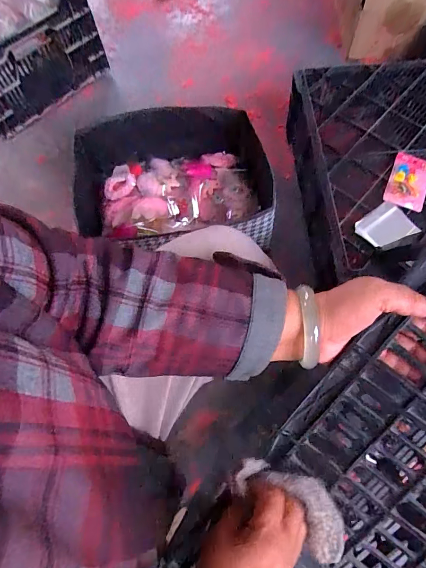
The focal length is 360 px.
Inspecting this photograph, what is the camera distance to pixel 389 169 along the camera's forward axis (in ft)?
2.476

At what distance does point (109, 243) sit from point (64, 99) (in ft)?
3.406

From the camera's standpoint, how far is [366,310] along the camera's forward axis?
28.6cm

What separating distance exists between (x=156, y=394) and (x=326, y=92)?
86.3 cm

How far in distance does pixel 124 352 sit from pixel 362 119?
0.848 metres

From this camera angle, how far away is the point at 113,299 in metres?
0.282

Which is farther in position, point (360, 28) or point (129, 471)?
point (360, 28)

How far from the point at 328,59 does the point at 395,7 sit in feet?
0.790

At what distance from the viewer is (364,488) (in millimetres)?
323

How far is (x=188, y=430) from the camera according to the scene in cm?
75.8

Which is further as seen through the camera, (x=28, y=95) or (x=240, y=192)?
(x=28, y=95)

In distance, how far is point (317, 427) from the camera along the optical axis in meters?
0.333

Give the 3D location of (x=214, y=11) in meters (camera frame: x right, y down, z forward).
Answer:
(0.011, -0.937, 1.320)

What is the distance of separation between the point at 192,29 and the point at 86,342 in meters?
1.411

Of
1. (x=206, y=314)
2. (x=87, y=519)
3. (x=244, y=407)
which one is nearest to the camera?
(x=87, y=519)

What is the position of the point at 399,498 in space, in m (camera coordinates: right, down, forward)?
(0.177, 0.204, 0.317)

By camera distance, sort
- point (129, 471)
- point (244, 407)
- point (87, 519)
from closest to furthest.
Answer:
point (87, 519) → point (129, 471) → point (244, 407)

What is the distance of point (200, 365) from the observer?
1.023 feet

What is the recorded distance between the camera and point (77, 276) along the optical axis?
278 mm

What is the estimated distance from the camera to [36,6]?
3.686 feet

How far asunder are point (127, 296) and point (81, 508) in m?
0.145

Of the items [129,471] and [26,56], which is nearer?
[129,471]

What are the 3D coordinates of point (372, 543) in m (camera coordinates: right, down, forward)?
(0.155, 0.253, 0.324)
